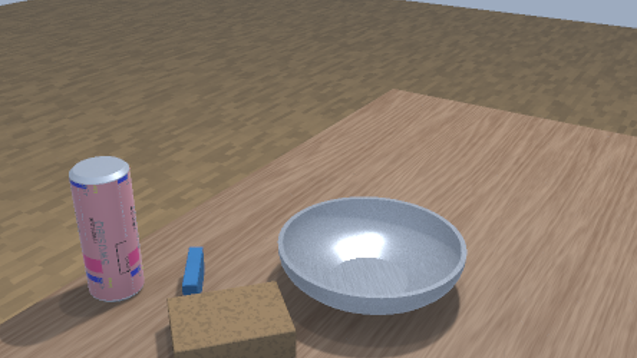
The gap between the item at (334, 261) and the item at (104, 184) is 133 mm.
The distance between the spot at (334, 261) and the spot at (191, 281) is 157 mm.
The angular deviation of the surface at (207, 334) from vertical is 90 degrees.
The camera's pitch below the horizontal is 27 degrees.
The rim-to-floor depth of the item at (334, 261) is 45 mm.
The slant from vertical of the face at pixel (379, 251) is 70 degrees.
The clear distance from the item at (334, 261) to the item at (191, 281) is 77 mm.
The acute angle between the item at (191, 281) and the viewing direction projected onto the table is 5 degrees.
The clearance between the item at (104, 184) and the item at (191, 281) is 44 mm.
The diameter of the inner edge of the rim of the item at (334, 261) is 173 mm.
